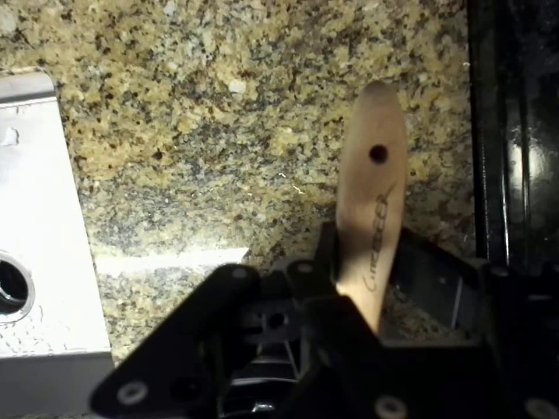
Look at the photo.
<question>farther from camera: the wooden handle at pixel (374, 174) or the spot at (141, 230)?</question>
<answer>the spot at (141, 230)</answer>
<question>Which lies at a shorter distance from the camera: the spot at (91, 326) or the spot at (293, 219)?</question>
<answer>the spot at (293, 219)</answer>
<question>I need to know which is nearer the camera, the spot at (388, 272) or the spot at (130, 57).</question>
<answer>the spot at (388, 272)</answer>
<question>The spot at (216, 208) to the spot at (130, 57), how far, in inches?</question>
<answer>6.5 inches</answer>
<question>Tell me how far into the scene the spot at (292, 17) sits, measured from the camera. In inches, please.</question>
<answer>15.2 inches</answer>
